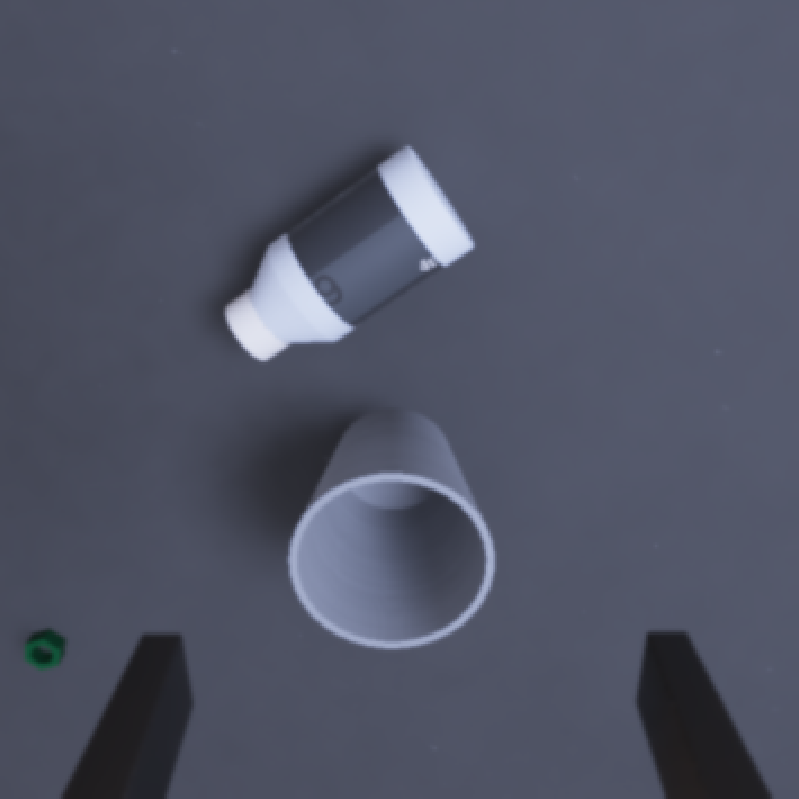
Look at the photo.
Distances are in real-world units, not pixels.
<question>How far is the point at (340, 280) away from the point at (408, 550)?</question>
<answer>6 in</answer>
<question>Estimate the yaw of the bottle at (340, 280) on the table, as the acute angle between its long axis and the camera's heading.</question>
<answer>55°</answer>
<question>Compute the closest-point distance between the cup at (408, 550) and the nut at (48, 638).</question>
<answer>7 in</answer>
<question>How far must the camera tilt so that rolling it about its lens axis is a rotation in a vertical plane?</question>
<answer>68°</answer>
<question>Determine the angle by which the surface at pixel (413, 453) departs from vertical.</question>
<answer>8°</answer>
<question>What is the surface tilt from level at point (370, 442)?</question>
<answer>82°</answer>
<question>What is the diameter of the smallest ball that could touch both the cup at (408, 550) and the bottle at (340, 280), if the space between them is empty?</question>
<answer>2 in</answer>
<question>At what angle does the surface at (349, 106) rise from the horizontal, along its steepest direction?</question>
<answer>0°</answer>
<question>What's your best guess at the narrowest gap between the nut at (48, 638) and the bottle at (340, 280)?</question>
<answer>9 in</answer>
